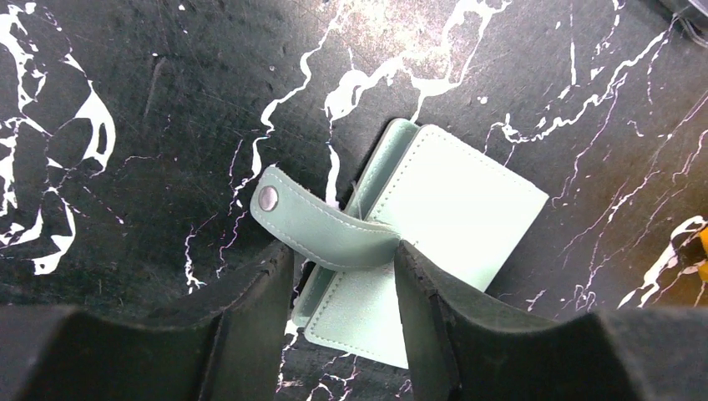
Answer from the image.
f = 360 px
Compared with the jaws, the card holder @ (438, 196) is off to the right.
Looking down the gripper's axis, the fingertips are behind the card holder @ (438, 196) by 1.4 centimeters.
